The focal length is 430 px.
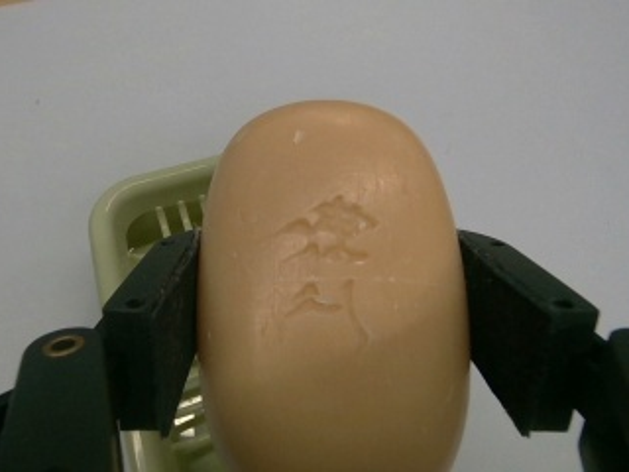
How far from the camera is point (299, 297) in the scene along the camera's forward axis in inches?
2.85

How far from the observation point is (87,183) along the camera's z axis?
0.19 meters

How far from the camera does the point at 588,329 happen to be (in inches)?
2.69

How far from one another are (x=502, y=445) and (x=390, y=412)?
0.368ft

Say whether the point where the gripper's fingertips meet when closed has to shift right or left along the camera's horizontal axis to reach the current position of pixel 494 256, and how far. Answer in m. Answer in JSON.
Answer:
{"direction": "right", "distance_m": 0.034}

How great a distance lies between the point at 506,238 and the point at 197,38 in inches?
7.94

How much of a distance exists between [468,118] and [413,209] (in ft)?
0.58

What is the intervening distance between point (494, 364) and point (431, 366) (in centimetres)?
1.6

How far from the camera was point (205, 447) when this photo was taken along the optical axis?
0.439 ft

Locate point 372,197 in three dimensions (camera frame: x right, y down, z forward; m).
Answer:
(0.010, -0.007, 0.080)

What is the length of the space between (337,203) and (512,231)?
0.501 feet

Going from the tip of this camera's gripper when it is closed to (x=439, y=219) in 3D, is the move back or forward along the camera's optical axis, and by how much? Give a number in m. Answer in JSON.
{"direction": "back", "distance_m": 0.029}

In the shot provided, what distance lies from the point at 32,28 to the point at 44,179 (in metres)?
0.12

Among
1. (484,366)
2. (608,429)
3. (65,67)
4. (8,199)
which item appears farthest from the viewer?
(65,67)

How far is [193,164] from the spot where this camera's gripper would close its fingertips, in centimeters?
7.8

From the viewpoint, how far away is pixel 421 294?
76mm

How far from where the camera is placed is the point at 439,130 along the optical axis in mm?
230

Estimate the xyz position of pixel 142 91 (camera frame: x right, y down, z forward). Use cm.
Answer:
(-9.3, -7.8, 22.3)

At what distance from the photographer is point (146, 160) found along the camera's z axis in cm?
20.1

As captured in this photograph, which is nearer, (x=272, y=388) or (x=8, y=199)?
(x=272, y=388)

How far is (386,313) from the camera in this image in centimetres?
7.3

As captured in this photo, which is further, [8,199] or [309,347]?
[8,199]

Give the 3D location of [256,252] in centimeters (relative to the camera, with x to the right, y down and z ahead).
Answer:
(-1.0, 0.3, 7.5)

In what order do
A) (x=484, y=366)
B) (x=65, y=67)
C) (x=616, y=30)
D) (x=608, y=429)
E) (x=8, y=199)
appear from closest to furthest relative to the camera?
(x=608, y=429)
(x=484, y=366)
(x=8, y=199)
(x=65, y=67)
(x=616, y=30)

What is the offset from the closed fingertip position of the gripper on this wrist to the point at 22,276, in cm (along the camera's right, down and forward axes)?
(-12.1, 0.9, 5.2)

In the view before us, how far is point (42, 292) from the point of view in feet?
0.54

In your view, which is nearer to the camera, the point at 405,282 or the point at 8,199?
the point at 405,282
